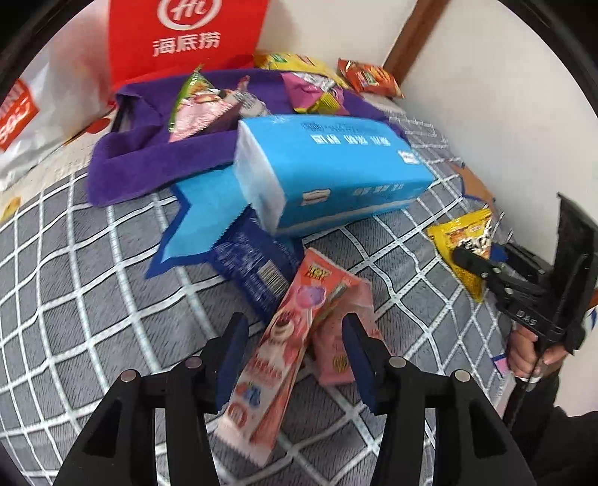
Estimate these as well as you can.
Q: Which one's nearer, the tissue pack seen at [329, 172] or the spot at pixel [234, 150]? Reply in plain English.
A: The tissue pack seen at [329, 172], by the look of it.
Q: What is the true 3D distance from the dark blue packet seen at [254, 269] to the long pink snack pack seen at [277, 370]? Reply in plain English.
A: Somewhere around 60mm.
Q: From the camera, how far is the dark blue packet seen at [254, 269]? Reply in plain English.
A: Depth: 135mm.
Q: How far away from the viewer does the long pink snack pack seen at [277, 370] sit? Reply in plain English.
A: The camera is 101mm from the long pink snack pack seen at [277, 370].
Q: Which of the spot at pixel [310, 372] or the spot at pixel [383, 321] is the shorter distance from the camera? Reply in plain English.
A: The spot at pixel [310, 372], I think.
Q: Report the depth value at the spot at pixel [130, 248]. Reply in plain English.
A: Close to 132mm.
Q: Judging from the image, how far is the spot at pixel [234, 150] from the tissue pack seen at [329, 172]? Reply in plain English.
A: Around 90mm.
